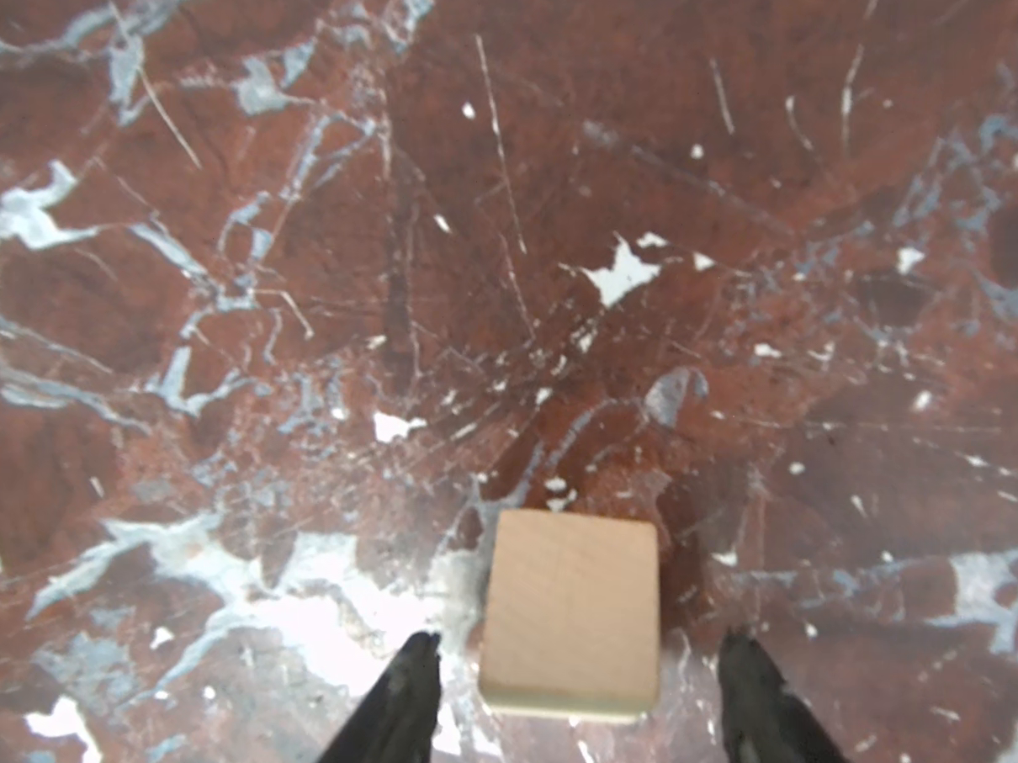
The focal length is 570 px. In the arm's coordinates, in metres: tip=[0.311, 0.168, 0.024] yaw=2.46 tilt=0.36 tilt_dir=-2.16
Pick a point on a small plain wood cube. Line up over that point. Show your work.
Small plain wood cube: at (574, 589)
Where the gripper would land: (566, 660)
Gap right in the picture: about 0.001 m
Gap up in the picture: about 0.010 m
Picture right, in the arm's axes = (cos(yaw), sin(yaw)) = (cos(2.46), sin(2.46)) = (-0.777, 0.630)
Picture up, in the arm's axes = (-sin(yaw), cos(yaw)) = (-0.630, -0.777)
Move = gap right * picture right + gap up * picture up = 0.001 * (-0.777, 0.630) + 0.010 * (-0.630, -0.777) = (-0.007, -0.007) m
Target = tip + move = (0.311, 0.168) + (-0.007, -0.007) = (0.304, 0.161) m
Length of the move = sqrt((-0.007)^2 + (-0.007)^2) = 0.010 m
Already lined up (within 0.02 m)? 0.010 < 0.02, so yes
